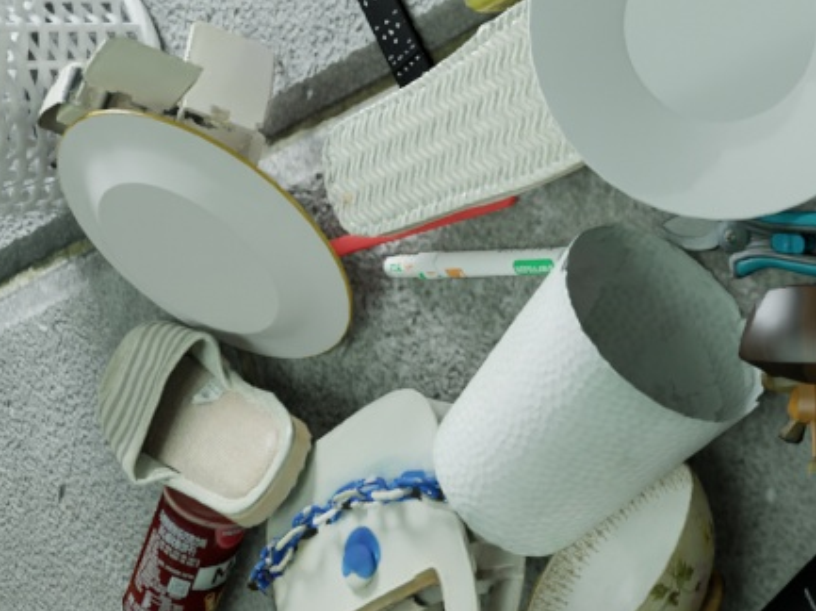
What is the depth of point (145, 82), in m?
1.10
